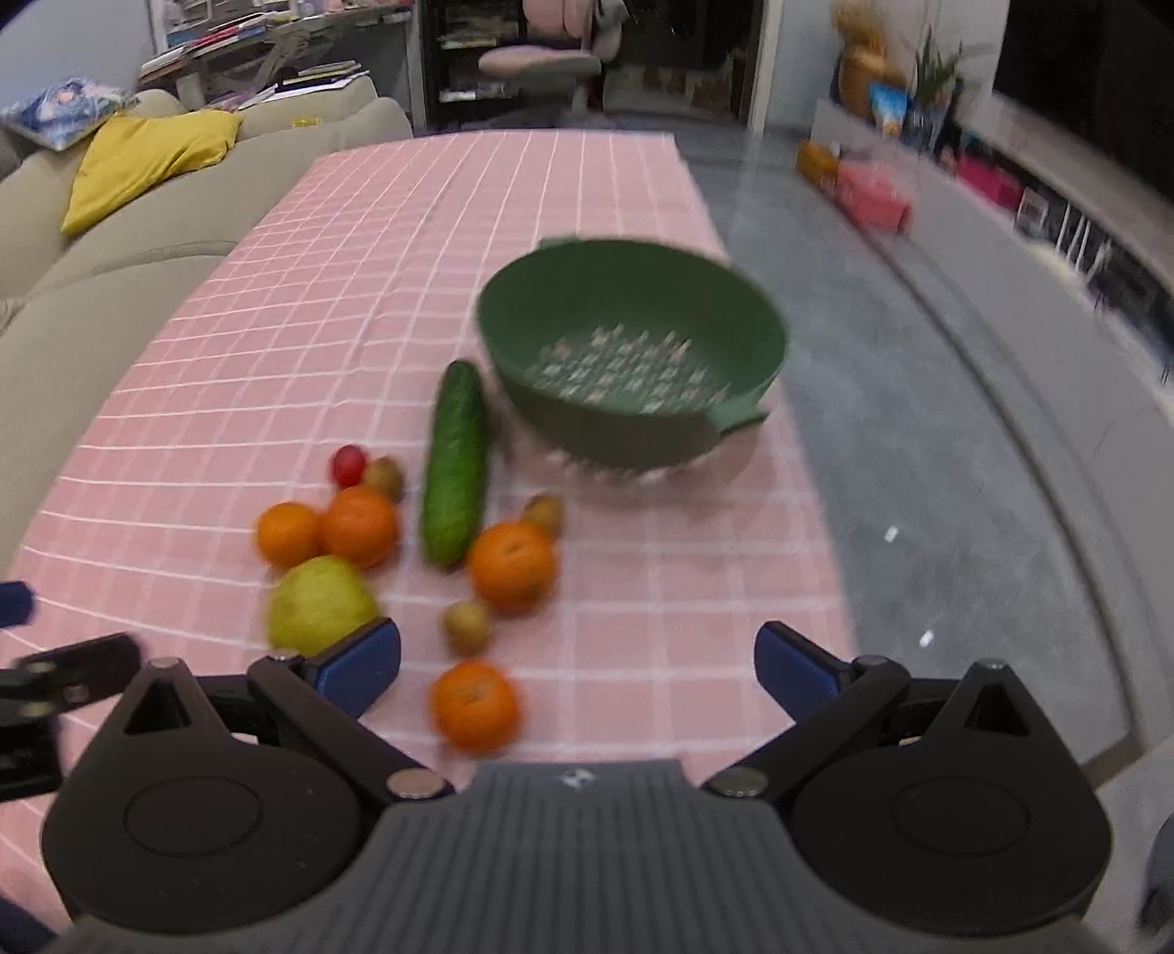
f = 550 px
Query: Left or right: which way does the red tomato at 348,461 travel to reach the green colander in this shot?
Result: right
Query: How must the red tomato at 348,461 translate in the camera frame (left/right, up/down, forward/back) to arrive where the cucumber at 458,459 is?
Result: 3.0 inches to the right / 0.0 inches up / 0.5 inches back
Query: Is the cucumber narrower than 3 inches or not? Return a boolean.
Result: true
